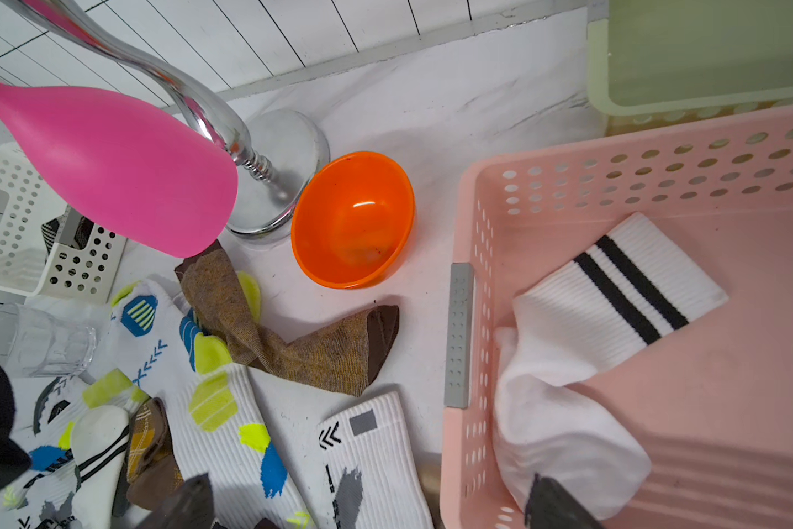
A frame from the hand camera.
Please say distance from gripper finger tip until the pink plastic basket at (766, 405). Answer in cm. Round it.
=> 26 centimetres
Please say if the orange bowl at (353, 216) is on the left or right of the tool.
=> Left
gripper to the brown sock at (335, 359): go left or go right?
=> Left
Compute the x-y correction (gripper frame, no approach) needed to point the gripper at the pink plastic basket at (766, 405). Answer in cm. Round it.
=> Right 23 centimetres, then down 6 centimetres
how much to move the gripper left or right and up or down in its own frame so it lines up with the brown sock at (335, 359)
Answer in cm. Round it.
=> Left 3 centimetres, then down 10 centimetres
